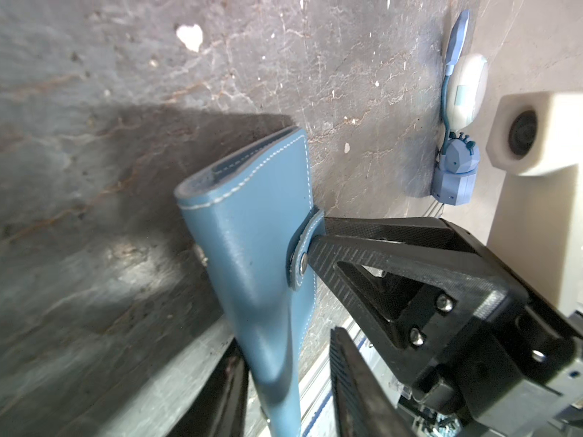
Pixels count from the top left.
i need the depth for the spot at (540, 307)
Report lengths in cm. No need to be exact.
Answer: ~11 centimeters.
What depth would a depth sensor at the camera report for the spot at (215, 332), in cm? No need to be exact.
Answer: ~11 centimeters.
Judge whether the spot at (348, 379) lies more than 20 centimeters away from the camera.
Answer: No.
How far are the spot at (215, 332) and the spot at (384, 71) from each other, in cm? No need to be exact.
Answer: ~20 centimeters.
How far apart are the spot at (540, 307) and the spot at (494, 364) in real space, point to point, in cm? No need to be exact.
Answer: ~3 centimeters.
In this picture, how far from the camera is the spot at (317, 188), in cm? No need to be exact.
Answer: ~15 centimeters.
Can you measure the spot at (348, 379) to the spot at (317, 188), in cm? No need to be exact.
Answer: ~9 centimeters.
